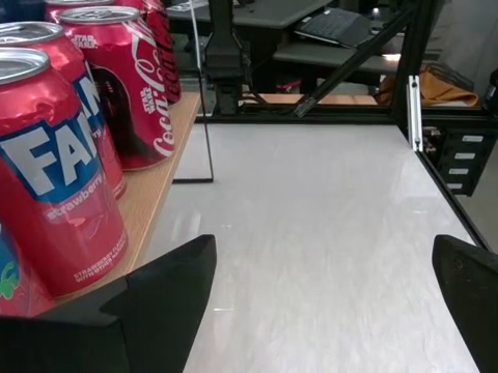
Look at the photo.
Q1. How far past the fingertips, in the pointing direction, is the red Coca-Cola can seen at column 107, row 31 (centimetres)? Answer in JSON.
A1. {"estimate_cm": 14.7}

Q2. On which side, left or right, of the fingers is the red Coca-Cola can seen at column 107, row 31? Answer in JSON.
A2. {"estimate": "left"}

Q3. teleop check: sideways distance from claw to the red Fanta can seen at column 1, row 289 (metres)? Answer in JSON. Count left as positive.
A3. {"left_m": 0.115}

